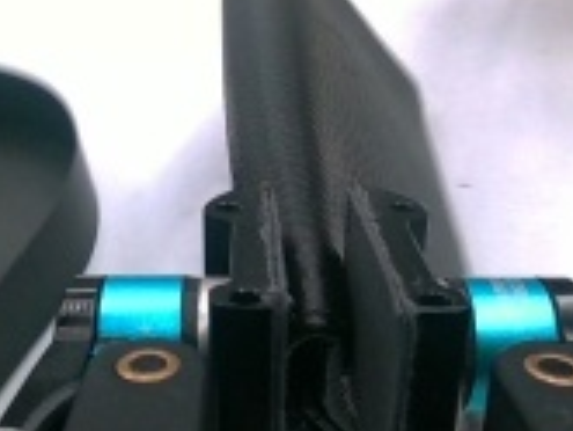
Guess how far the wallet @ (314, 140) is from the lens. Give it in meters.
Estimated at 0.154 m.
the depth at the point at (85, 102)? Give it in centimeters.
About 30.8 cm from the camera.
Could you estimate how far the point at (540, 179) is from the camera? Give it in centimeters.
I'd estimate 25.4 cm.
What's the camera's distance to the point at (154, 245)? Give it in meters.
It's about 0.242 m away.
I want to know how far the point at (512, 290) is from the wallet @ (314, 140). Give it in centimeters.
They're about 7.1 cm apart.
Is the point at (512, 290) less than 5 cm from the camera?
No
